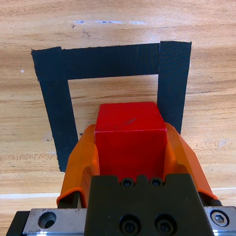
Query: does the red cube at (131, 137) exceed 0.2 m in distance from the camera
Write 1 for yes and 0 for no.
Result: 0
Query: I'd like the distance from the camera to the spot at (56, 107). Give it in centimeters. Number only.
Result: 14.2
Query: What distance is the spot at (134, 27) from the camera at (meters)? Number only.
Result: 0.118
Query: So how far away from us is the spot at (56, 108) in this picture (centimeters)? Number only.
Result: 14.3
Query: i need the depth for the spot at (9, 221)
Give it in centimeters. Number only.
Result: 20.3
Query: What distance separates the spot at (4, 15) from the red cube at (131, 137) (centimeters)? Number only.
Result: 10.5
